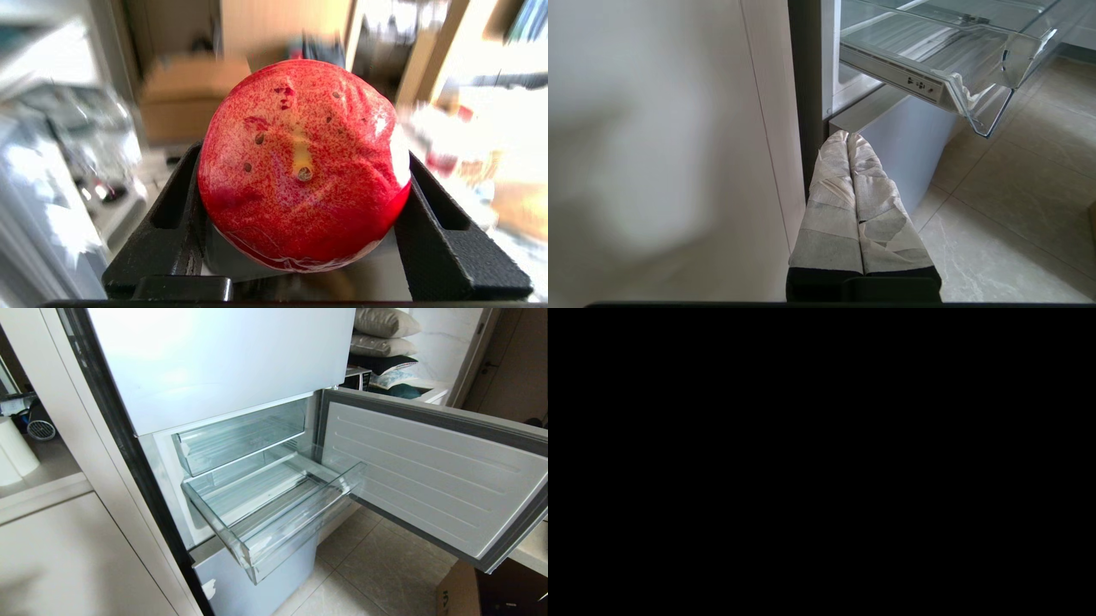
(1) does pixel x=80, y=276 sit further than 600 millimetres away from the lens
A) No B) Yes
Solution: A
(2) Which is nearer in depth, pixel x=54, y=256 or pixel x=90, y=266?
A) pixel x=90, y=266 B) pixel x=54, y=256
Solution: B
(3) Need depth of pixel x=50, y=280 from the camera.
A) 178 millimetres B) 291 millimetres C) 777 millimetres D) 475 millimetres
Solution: B
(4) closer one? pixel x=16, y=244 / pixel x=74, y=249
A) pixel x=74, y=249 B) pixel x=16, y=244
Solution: B
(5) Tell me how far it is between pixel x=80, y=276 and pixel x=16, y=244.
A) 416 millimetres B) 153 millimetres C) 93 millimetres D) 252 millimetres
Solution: C
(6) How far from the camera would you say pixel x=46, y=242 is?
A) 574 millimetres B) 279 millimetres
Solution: B
